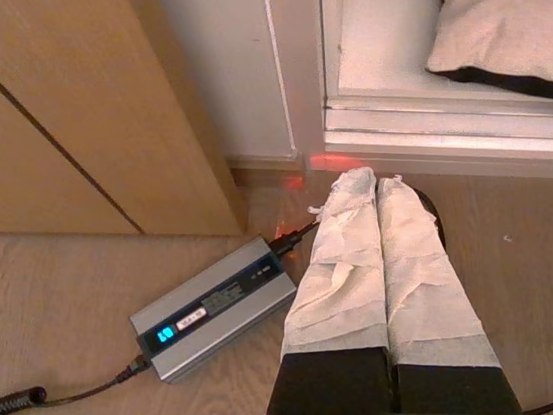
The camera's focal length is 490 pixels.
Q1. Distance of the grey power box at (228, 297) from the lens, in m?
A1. 0.663 m, roughly.

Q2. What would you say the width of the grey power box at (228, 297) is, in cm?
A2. About 10.1 cm.

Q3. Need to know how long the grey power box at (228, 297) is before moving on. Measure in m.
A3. Estimated 0.213 m.

